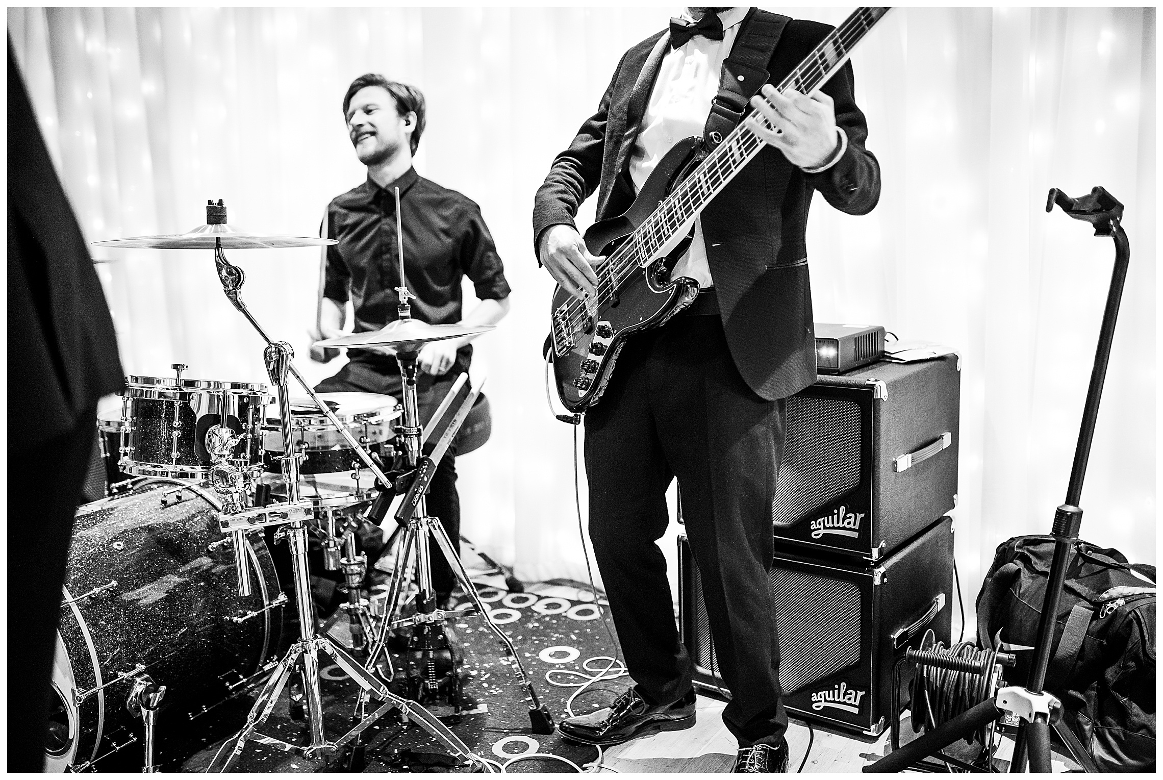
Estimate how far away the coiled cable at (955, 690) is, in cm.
185.7
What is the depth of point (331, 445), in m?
2.168
